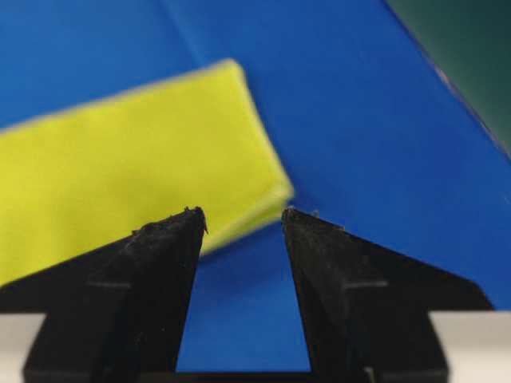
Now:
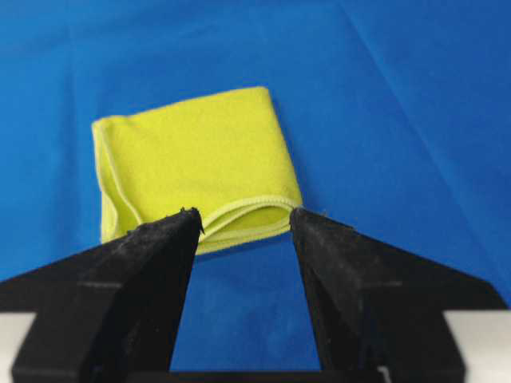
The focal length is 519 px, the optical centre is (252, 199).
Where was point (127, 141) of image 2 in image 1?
out of view
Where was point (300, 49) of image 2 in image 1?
[95, 43]
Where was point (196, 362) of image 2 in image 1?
out of view
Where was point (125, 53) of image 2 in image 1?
out of view
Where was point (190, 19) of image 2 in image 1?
out of view
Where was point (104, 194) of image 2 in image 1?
out of view
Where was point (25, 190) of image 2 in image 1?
out of view
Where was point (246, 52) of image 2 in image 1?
[28, 54]
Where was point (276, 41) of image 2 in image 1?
[65, 33]
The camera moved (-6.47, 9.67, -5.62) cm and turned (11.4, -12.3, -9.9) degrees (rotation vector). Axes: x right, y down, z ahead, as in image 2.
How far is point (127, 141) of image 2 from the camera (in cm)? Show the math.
Same point in image 1: out of view, so can't triangulate
Depth by eye ≈ 42.7 cm
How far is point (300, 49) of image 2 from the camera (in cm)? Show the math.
Same point in image 1: (95, 43)
Lens distortion: small
With the camera's turn undone = (95, 43) rotated by (-11.4, 12.3, 9.9) degrees = (233, 141)
Disparity in y = 141 − 49 = 92 px
Pixels from centre = 141 − 199 = -58 px
Depth = (focal length × move down − pixels from centre × move ahead) ÷ disparity = (519 × 9.67 − (-58) × (-5.62)) ÷ 92 = (5018.73 − 325.96) ÷ 92 = 4692.77 ÷ 92 = 51.0 cm
